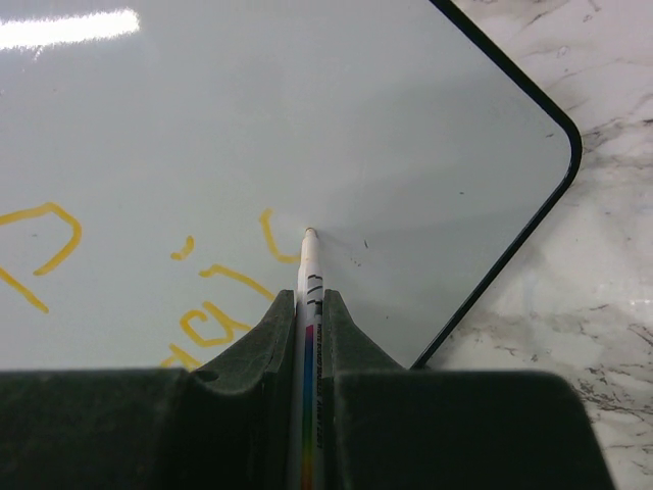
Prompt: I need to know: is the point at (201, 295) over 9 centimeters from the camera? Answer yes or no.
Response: Yes.

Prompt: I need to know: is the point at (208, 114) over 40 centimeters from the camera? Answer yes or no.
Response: No.

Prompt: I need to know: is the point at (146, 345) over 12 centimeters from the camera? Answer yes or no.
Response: Yes.

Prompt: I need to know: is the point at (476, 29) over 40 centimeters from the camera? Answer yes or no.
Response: No.

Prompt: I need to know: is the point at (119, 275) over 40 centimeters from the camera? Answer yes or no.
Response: No.

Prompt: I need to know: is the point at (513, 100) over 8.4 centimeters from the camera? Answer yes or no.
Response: Yes.

